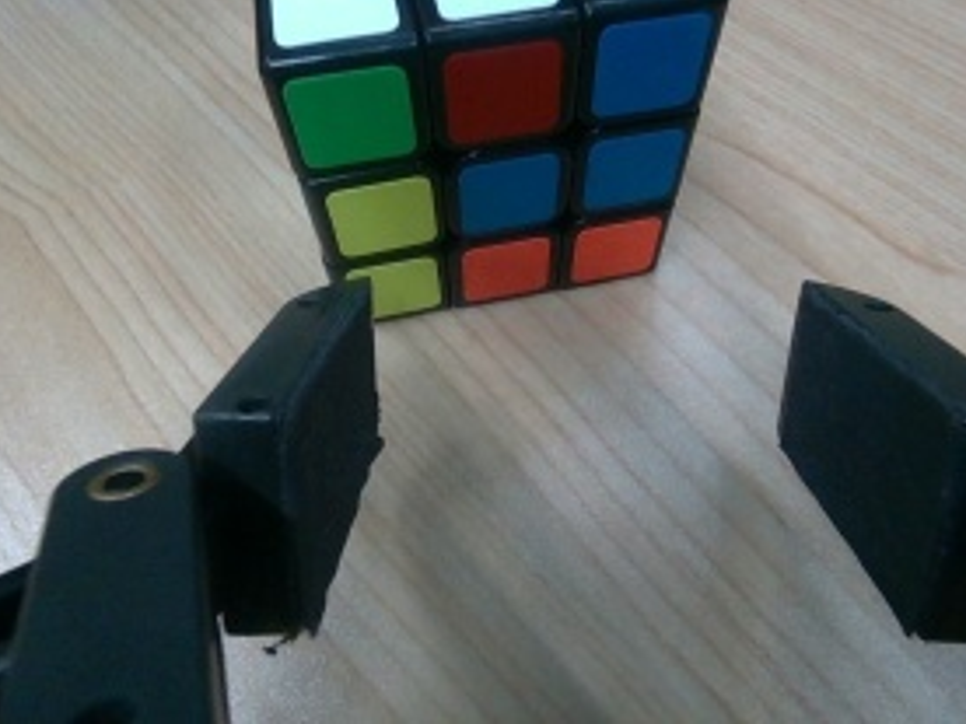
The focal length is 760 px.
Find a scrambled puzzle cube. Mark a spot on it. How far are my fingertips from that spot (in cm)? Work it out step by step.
Where the fingertips would meet: pixel (566, 348), depth ≈ 11.2 cm
Scrambled puzzle cube: pixel (488, 15), depth ≈ 8.6 cm
Forward = object depth − fingertip depth = 8.6 − 11.2 = -2.6 cm
Right of the fingertips ≈ -1.1 cm
Down from the fingertips ≈ -3.9 cm
Distance = √(forward² + right² + down²) = √((-2.6)² + (-1.1)² + (-3.9)²) = 4.8 cm
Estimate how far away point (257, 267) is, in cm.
13.8
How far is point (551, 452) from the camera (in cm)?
11.7
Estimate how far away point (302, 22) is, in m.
0.09
